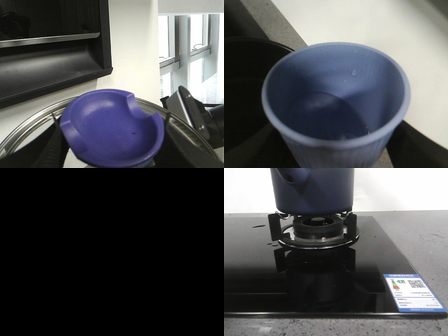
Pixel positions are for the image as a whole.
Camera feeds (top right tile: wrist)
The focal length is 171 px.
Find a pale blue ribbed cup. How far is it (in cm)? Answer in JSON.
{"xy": [336, 101], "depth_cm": 14.5}
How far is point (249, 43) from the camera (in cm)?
23.0
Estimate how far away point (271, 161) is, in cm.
8.9
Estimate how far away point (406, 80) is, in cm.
9.0
